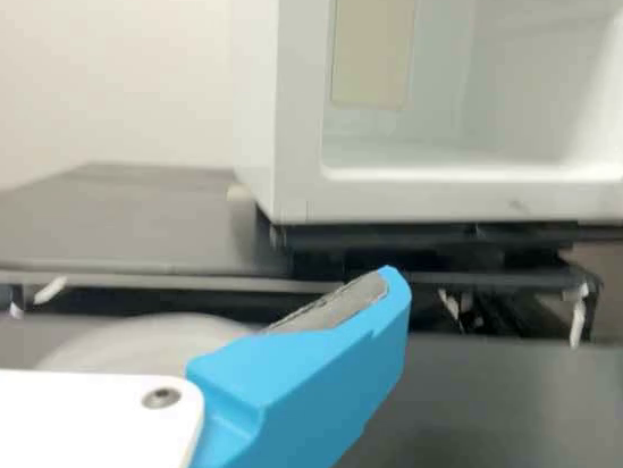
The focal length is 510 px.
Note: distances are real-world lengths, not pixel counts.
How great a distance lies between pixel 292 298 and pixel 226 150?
1.595 ft

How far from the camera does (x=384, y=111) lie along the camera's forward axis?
2.082ft

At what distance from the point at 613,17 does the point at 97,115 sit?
71.1 cm

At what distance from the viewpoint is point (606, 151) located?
1.434 ft

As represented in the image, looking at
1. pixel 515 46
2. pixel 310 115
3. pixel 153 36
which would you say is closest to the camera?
pixel 310 115

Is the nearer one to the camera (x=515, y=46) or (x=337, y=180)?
(x=337, y=180)

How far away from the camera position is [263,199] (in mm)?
396

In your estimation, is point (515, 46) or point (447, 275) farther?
point (515, 46)

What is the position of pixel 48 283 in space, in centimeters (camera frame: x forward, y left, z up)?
(39.3, 19.8, -3.7)

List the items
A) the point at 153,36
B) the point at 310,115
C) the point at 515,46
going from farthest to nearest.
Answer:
the point at 153,36
the point at 515,46
the point at 310,115

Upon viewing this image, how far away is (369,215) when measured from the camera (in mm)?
378

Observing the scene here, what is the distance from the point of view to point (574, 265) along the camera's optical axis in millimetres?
428

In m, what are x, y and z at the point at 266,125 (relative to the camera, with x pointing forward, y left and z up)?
(0.383, 0.034, 0.082)

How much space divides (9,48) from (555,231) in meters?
0.797

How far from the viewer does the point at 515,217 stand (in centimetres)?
40.0

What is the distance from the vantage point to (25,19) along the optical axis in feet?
2.505

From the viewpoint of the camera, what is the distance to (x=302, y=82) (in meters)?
0.342

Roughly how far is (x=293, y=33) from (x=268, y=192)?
0.370 feet

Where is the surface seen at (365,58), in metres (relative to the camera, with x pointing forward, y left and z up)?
(0.607, -0.065, 0.210)

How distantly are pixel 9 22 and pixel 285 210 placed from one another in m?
0.657

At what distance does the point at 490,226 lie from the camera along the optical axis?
407 mm

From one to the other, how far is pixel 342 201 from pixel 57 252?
23.6 centimetres

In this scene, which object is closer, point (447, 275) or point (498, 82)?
point (447, 275)
